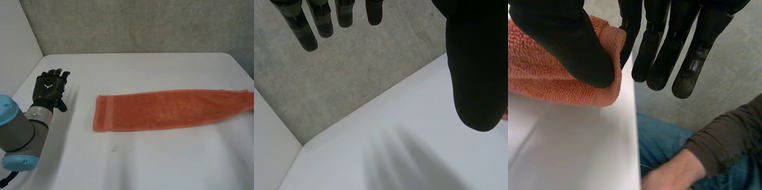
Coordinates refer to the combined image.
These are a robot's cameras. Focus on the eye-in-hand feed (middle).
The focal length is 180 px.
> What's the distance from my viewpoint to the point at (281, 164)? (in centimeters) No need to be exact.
It's about 49 cm away.
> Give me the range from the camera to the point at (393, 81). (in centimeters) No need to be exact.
Its depth is about 67 cm.
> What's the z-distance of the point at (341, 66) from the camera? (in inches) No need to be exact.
Roughly 25 in.
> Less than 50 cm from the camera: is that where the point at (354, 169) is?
Yes.
